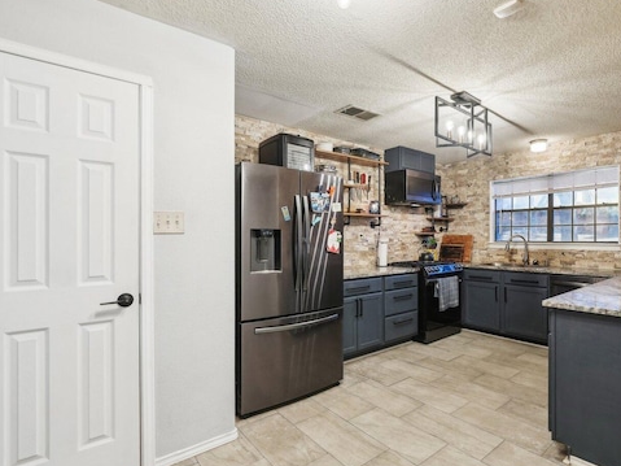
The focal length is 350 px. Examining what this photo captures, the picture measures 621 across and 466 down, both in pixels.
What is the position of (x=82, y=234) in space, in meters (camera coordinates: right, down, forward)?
(-1.15, 0.01, 1.91)

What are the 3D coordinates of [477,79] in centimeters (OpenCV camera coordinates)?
(137, -124, 268)

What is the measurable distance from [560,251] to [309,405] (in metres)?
3.91

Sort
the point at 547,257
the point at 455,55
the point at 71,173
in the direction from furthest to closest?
the point at 547,257, the point at 455,55, the point at 71,173

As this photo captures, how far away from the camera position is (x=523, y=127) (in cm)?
378

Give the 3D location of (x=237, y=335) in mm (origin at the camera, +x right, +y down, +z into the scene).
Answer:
(-509, 745, 2569)

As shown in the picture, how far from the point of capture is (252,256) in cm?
263

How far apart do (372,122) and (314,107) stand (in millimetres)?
758

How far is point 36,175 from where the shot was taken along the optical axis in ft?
5.97

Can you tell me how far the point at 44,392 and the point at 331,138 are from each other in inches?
144

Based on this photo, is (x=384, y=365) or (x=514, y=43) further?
(x=384, y=365)

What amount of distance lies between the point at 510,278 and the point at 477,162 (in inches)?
78.6

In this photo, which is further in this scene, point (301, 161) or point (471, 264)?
point (471, 264)

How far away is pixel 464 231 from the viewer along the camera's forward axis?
5.29m

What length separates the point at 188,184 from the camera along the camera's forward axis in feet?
7.24

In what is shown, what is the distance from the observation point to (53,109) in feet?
6.06

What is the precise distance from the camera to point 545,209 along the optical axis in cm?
454

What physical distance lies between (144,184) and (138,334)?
82 cm

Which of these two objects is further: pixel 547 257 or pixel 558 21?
pixel 547 257

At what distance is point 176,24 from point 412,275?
3.36 meters

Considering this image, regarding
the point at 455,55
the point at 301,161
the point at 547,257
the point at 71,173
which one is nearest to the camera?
the point at 71,173

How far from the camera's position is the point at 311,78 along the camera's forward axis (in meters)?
2.82

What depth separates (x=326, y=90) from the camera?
3.03 m
